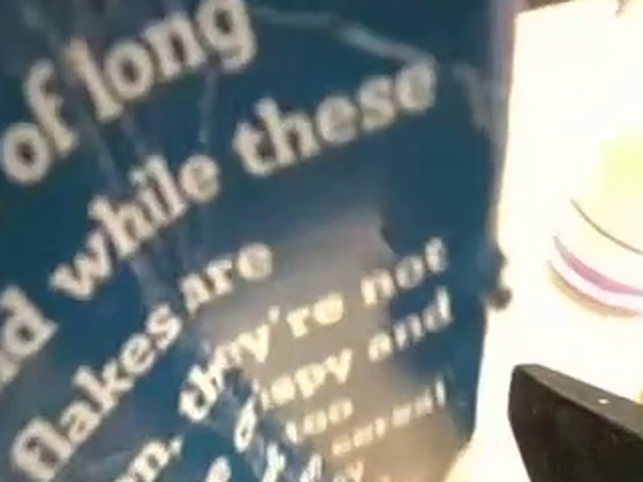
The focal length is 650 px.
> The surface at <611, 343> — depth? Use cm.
25.3 centimetres
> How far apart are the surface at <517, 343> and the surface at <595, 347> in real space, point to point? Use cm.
2.8 centimetres
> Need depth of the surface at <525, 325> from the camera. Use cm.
25.7 centimetres
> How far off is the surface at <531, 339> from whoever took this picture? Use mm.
253 millimetres
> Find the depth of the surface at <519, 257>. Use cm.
27.5 centimetres
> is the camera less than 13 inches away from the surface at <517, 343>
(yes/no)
yes
